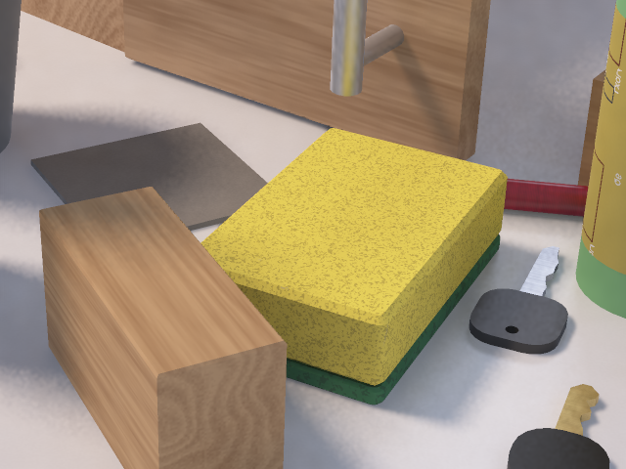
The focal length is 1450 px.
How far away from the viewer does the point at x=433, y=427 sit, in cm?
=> 39.3
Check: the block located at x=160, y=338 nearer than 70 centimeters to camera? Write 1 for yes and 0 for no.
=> 1
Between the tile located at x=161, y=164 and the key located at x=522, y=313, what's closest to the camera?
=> key
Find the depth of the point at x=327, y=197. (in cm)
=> 44.1
